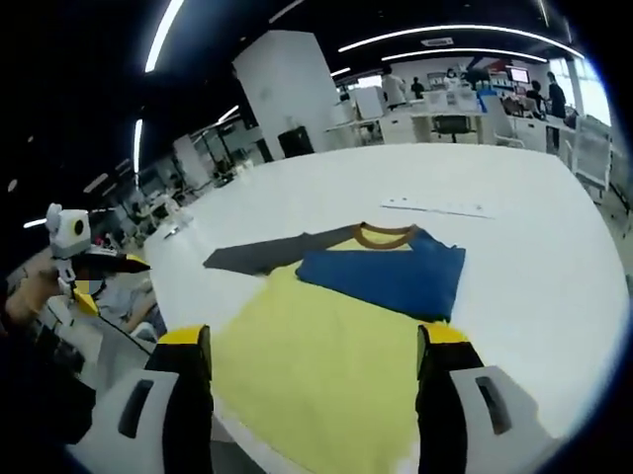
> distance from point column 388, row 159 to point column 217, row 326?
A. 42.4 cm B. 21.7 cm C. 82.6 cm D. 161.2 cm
C
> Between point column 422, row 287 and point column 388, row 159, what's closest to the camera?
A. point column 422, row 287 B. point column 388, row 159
A
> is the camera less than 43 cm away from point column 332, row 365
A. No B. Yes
B
